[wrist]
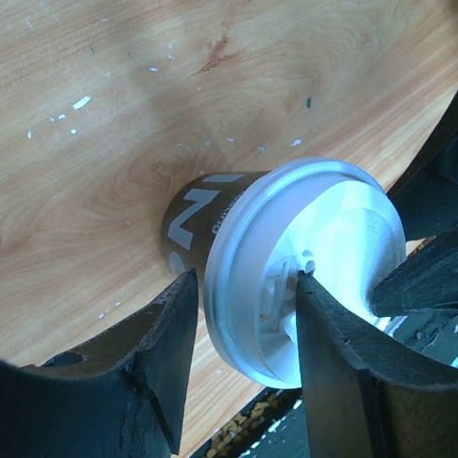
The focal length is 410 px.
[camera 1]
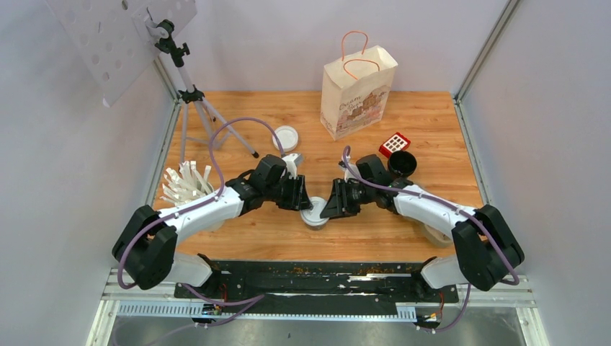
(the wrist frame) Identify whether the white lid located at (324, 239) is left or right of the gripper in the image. Right.
